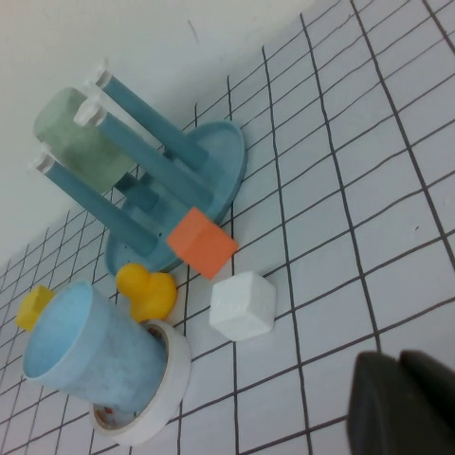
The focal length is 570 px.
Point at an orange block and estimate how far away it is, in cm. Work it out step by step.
Pixel: (197, 239)
Edge pixels: (178, 224), (224, 263)
Apparent span = √((224 − 178)² + (263 − 224)²) = 60 px
Real span ≈ 4.2 cm
Depth = focal length × real span ÷ apparent span = 570 × 4.2 ÷ 60 = 39.9 cm
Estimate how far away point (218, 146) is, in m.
0.486
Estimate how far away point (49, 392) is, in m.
0.482
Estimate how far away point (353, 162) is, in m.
0.360
